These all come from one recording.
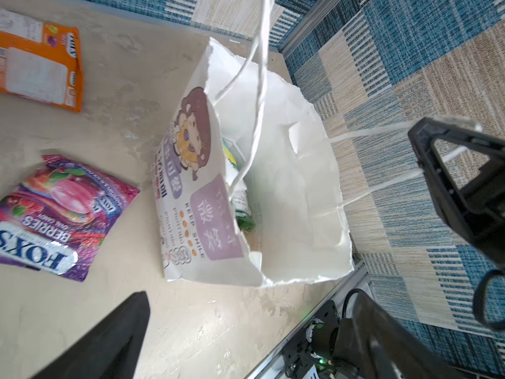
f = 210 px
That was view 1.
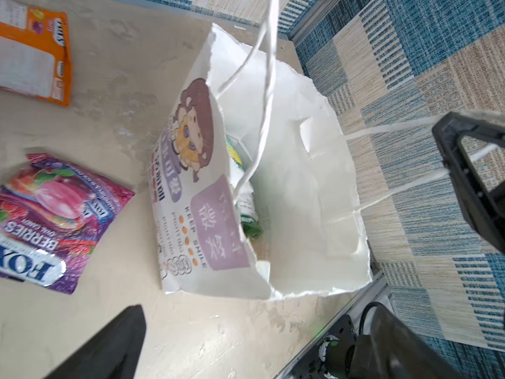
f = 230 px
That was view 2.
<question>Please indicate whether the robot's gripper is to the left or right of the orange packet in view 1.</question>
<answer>Right</answer>
